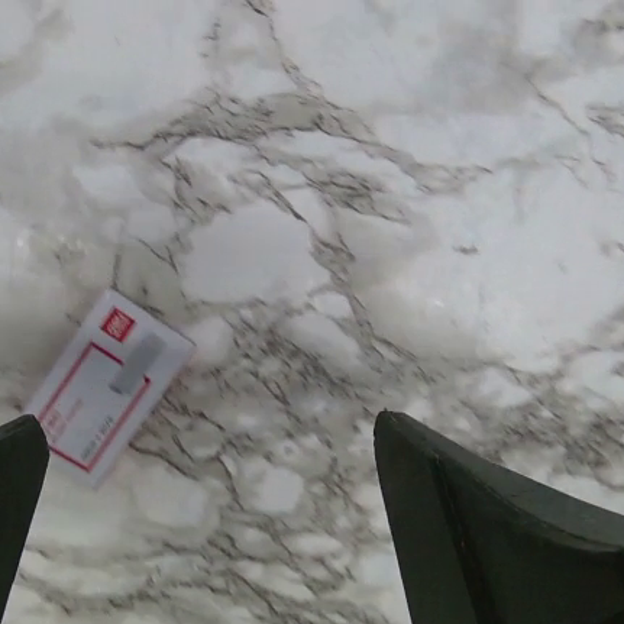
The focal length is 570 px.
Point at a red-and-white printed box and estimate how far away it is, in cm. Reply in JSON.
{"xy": [123, 358], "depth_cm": 21.0}
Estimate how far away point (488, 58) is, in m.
0.226
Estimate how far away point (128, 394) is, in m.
0.212
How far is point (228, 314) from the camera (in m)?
0.225
